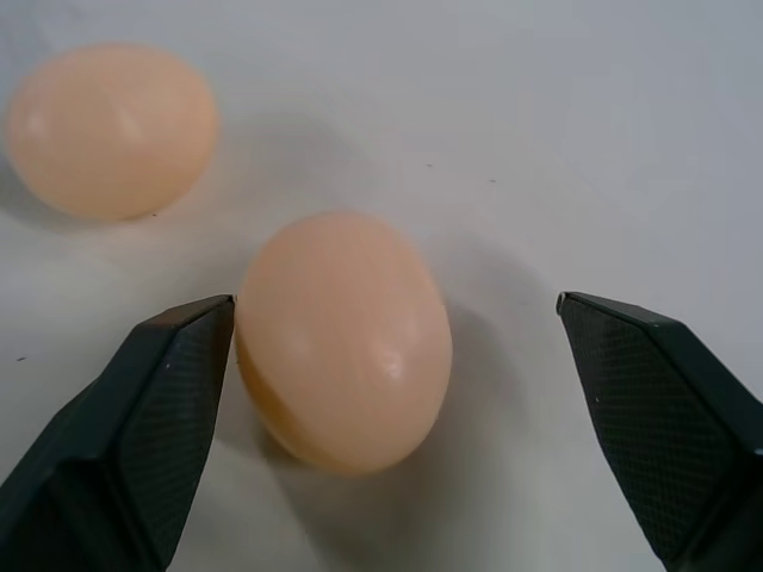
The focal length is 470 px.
Does the width of the smooth pale orange-tan egg located at (x=346, y=346) exceed 90 millimetres? (Y/N)
N
What's the depth to the smooth pale orange-tan egg located at (x=346, y=346)?
76 millimetres from the camera.
